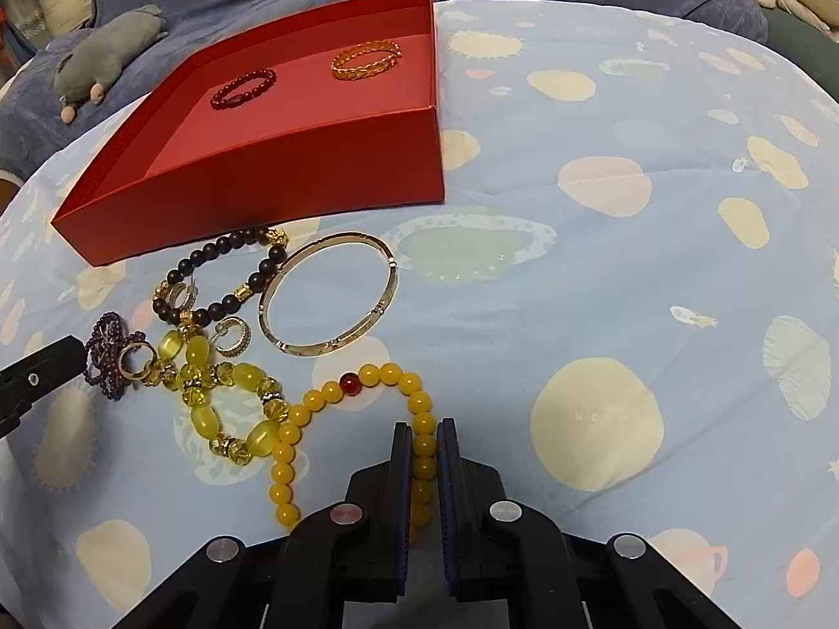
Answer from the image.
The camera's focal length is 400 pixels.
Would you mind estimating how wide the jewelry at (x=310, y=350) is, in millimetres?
Roughly 62 millimetres.
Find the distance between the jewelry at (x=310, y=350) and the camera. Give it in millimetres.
The jewelry at (x=310, y=350) sits about 149 millimetres away.
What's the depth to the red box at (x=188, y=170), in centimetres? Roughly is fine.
15 centimetres.
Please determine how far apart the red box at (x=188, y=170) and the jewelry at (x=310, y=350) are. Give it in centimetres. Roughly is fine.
Looks like 10 centimetres.
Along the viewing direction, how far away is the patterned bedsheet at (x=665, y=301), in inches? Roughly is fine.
About 5 inches from the camera.
